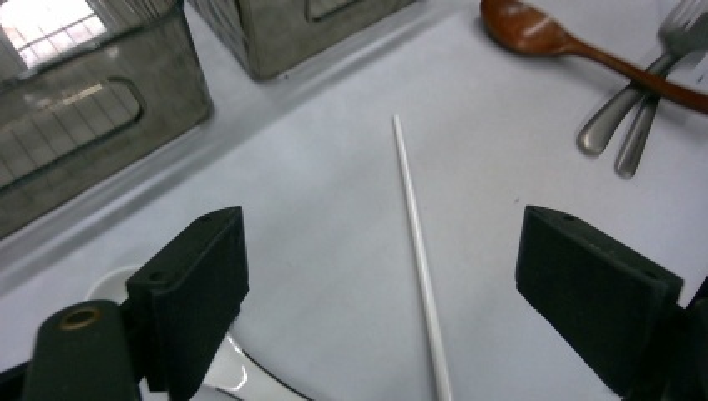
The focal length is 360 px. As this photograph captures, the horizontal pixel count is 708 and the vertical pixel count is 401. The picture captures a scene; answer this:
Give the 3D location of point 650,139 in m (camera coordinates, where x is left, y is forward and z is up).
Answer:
(-0.209, 0.253, 0.043)

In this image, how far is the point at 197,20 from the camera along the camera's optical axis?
230 millimetres

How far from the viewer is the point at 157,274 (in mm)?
67

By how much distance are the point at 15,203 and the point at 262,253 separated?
10.8 centimetres

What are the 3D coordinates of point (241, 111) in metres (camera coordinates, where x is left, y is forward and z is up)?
(0.066, 0.213, 0.053)

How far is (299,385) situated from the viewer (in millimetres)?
172

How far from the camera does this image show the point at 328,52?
0.236 metres

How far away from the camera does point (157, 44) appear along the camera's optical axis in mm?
143

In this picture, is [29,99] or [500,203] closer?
[29,99]

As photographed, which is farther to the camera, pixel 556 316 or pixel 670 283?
pixel 556 316

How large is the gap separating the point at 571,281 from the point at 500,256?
0.443ft

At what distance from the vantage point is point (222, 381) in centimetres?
16.5

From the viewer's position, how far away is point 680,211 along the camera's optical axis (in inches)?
9.32

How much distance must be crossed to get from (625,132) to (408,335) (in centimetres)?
20.9

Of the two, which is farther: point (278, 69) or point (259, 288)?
point (278, 69)

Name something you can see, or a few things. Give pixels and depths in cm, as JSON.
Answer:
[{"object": "white spoon", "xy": [226, 368], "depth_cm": 16.7}]

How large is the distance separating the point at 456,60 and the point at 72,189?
24.0 centimetres

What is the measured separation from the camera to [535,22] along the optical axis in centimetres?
24.7
